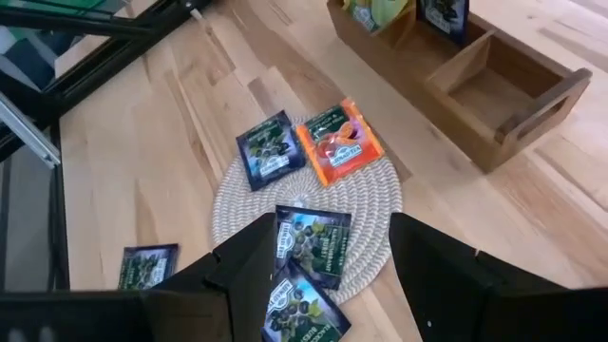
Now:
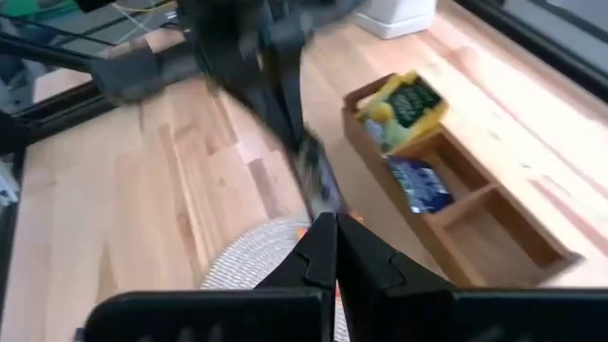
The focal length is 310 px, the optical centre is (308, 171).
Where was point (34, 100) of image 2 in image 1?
[57, 78]
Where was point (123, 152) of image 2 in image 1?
[137, 103]
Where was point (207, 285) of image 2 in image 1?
[225, 193]
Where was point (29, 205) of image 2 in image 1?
[69, 165]
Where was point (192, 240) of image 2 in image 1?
[207, 161]
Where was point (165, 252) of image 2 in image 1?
[186, 175]
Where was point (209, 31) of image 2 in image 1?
moved
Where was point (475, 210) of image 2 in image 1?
[478, 70]
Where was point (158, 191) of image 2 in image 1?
[172, 127]
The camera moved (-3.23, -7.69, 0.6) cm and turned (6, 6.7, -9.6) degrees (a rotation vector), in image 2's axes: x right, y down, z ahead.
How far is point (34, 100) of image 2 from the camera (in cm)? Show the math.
Match in image 1: (57, 78)
Lens distortion: small
Corrected for the turn = (57, 78) rotated by (-6, -6.7, 9.6) degrees = (20, 58)
Shift in y = 58 - 100 = -42 px
Pixels from centre = 58 - 171 = -113 px
Depth = (focal length · move down - pixels from centre · move ahead) / shift = (310 · (-7.69) - (-113) · 0.6) / (-42) = (-2383.9 - (-67.8)) / (-42) = -2316.1 / (-42) = 55.1 cm
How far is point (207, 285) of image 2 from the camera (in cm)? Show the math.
Match in image 1: (225, 193)
Lens distortion: small
Corrected for the turn = (225, 193) rotated by (-6, -6.7, 9.6) degrees = (178, 209)
Shift in y = 209 - 285 = -76 px
Pixels from centre = 209 - 171 = 38 px
Depth = (focal length · move down - pixels from centre · move ahead) / shift = (310 · (-7.69) - 38 · 0.6) / (-76) = (-2383.9 - 22.8) / (-76) = -2406.7 / (-76) = 31.7 cm
